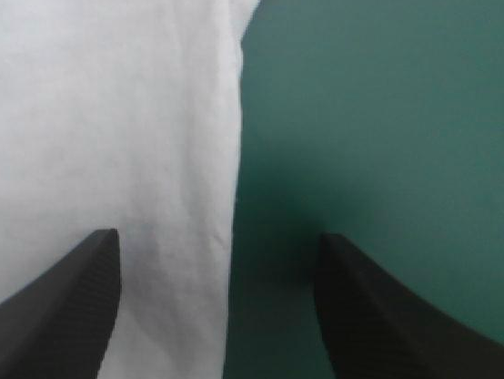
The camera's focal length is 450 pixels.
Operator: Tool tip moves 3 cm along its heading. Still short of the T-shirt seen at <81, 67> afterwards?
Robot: no
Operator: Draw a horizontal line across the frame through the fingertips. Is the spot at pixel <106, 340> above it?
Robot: no
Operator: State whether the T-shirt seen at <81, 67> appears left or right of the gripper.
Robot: left
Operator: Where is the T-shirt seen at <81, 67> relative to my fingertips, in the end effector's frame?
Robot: left 3.7 cm, up 5.0 cm, forward 1.9 cm
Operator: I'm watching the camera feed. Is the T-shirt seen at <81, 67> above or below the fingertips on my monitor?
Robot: above
